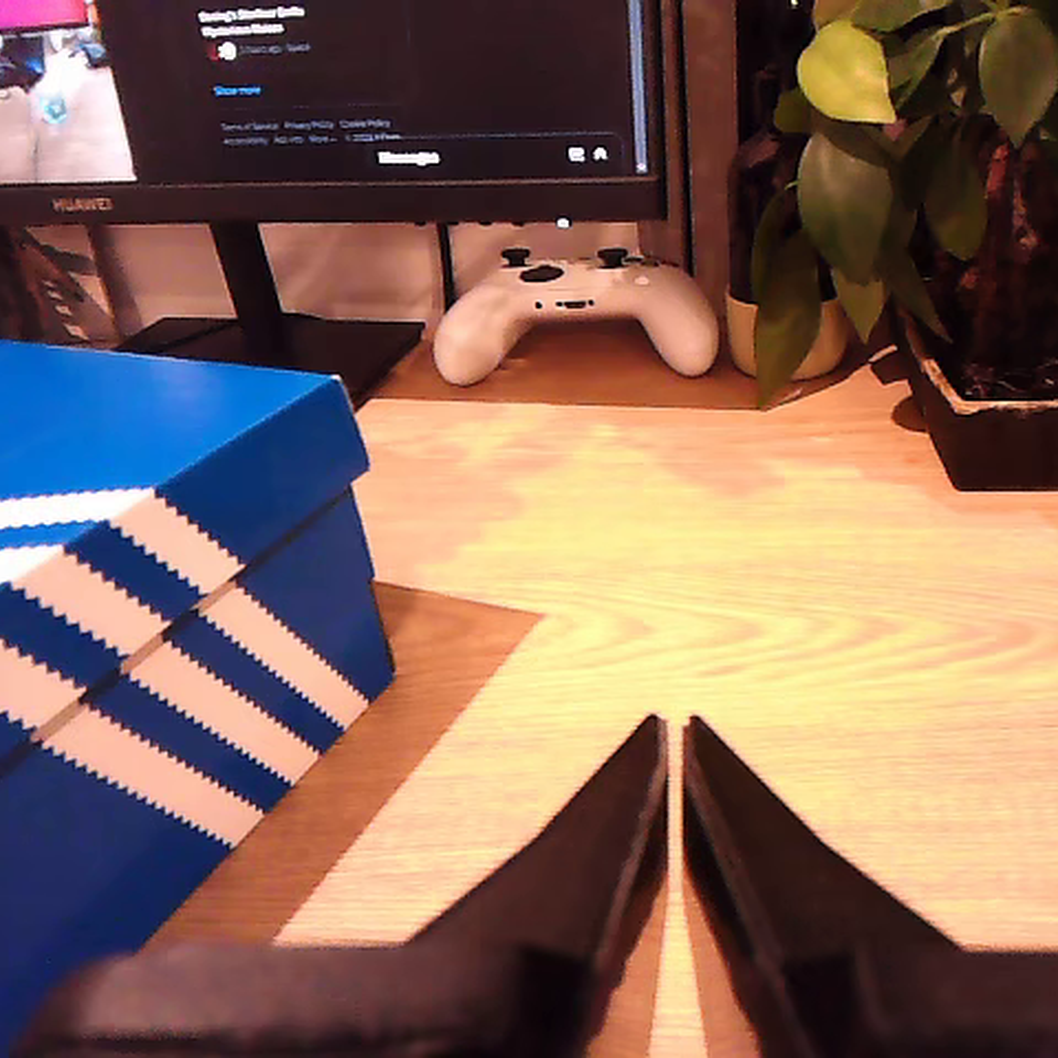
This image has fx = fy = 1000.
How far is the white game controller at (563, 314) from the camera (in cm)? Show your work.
Physical size ≈ 14.9 cm
Endpoints: (444, 319), (711, 308)
Apparent size = √((711 - 444)² + (319 - 308)²) = 267 px
Depth = focal length × physical size / apparent size = 1000 × 14.9 / 267 = 55.8 cm
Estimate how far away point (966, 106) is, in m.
0.384
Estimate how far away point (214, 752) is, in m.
0.271
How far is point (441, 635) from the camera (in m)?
0.370
